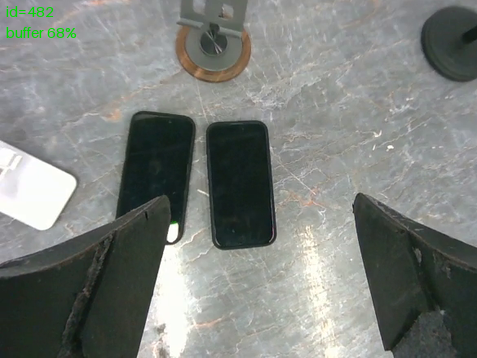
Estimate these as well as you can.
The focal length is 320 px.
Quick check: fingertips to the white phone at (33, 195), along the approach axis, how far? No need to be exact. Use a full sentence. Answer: In the gripper's forward direction, the gap from the tips to the white phone at (33, 195) measures 11 cm.
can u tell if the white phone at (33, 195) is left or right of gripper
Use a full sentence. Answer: The white phone at (33, 195) lies to the gripper's left.
